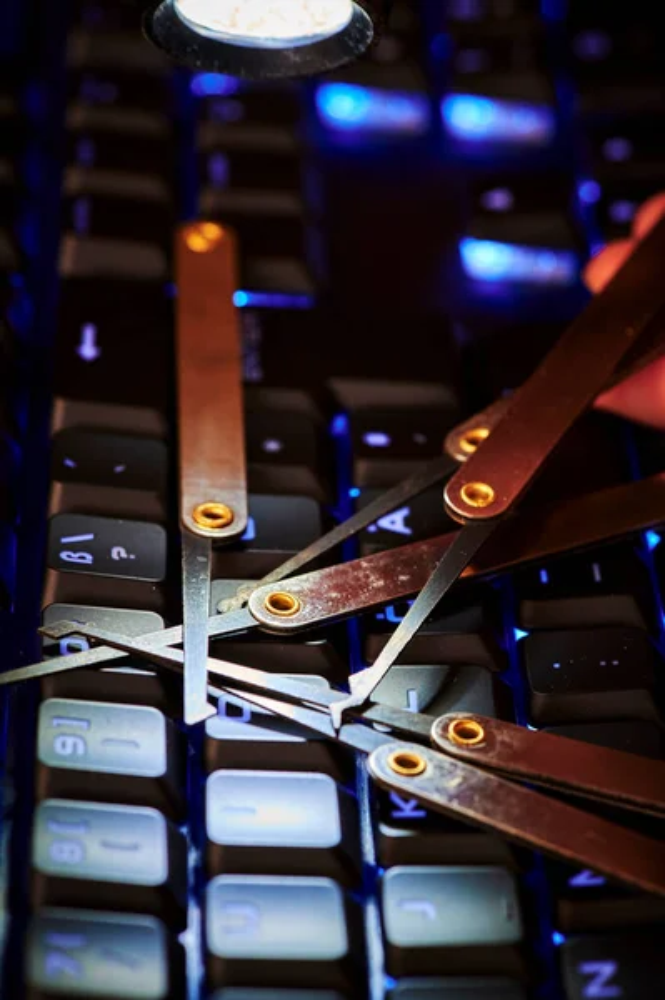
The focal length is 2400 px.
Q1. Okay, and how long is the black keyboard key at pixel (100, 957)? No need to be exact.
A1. ~17 mm

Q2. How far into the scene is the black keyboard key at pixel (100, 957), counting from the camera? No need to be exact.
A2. ~261 mm

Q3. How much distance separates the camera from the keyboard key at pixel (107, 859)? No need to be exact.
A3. ~269 mm

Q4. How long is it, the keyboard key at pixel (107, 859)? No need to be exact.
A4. ~18 mm

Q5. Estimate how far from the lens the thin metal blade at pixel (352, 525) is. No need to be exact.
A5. ~302 mm

